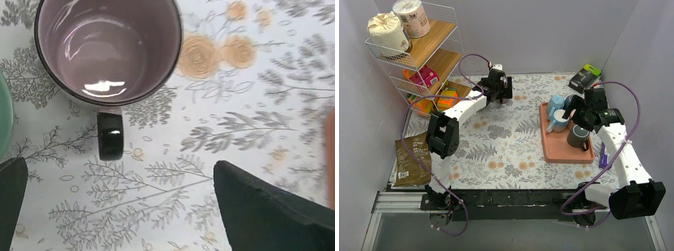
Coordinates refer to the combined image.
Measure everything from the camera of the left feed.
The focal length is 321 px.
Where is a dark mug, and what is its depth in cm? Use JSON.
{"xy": [109, 31], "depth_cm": 27.2}
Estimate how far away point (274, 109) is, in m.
0.294
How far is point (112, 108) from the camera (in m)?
0.196
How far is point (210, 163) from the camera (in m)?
0.286
